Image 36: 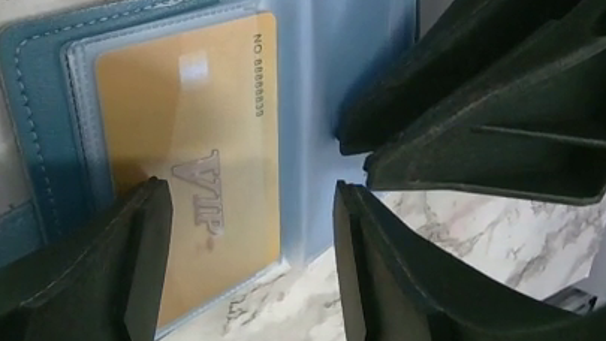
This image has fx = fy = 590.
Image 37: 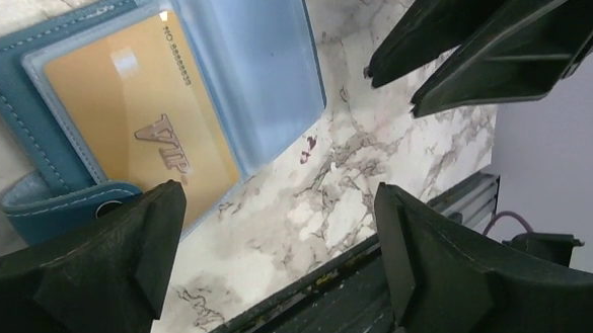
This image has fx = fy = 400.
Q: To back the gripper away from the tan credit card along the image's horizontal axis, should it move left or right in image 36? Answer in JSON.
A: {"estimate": "right"}
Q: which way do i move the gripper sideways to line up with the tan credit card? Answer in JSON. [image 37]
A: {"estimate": "left"}
